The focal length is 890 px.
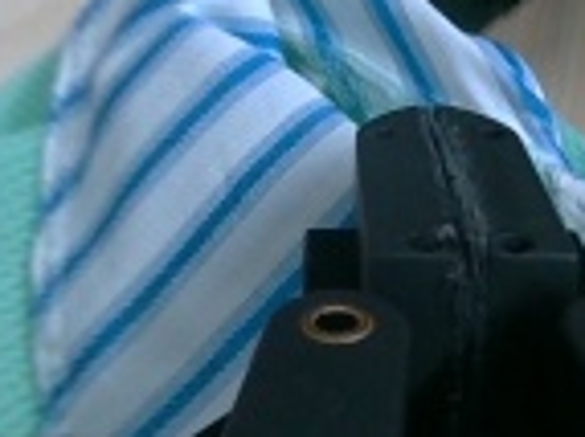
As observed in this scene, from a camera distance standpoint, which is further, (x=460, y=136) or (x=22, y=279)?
(x=22, y=279)

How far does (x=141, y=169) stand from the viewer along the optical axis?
0.141 m

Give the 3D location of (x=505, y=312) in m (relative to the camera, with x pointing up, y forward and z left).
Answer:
(-0.008, 0.080, -0.019)

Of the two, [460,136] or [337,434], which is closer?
[337,434]

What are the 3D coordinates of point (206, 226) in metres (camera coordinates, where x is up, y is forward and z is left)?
(-0.001, 0.128, 0.012)

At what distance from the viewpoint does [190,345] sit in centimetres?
12.8

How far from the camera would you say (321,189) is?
0.121 meters

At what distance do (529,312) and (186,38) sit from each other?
0.289 feet

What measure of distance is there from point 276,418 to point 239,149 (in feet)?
0.224

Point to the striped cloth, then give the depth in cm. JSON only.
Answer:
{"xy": [304, 128], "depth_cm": 12.4}

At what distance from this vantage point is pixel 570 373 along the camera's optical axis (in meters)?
0.071

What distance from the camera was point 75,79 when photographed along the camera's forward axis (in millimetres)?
169

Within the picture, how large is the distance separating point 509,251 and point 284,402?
2.9cm

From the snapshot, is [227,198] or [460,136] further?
[227,198]

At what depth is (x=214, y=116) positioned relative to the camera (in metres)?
0.132

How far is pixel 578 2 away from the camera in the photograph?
22.4cm

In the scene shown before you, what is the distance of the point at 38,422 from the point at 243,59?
62 mm

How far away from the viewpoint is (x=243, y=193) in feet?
0.410
